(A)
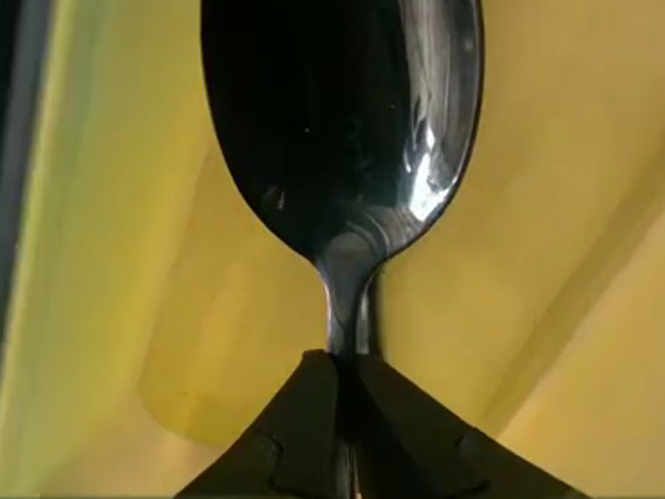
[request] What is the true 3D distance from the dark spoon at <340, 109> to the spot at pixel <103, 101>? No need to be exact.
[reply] From the dark spoon at <340, 109> to the spot at pixel <103, 101> it is 4 centimeters.
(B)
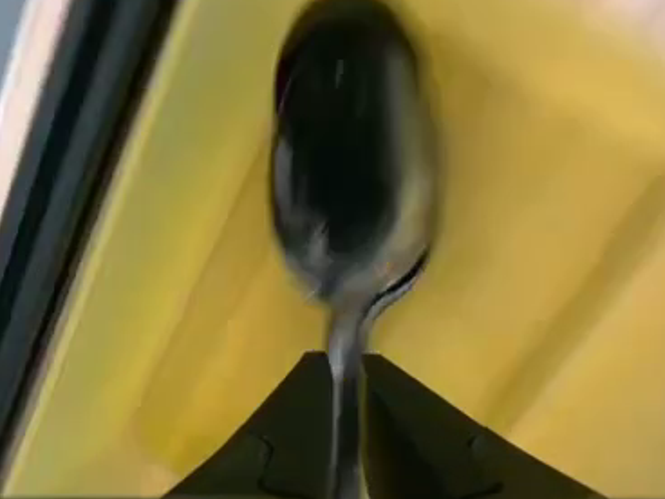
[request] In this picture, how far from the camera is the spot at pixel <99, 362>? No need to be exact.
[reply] The range from the camera to the spot at pixel <99, 362> is 19 centimeters.
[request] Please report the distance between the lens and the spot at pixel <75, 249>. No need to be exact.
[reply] The z-distance from the camera to the spot at pixel <75, 249> is 17 centimeters.
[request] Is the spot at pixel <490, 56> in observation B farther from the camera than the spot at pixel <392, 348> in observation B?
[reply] No.
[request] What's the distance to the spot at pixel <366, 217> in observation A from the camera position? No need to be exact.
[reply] The range from the camera to the spot at pixel <366, 217> in observation A is 10 centimeters.
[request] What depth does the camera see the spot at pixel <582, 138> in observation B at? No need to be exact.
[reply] Looking through the camera, the spot at pixel <582, 138> in observation B is about 16 centimeters away.
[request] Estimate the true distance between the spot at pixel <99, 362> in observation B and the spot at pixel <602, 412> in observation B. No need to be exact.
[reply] The distance from the spot at pixel <99, 362> in observation B to the spot at pixel <602, 412> in observation B is 16 centimeters.
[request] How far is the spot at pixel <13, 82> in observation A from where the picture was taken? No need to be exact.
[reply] The range from the camera to the spot at pixel <13, 82> in observation A is 13 centimeters.
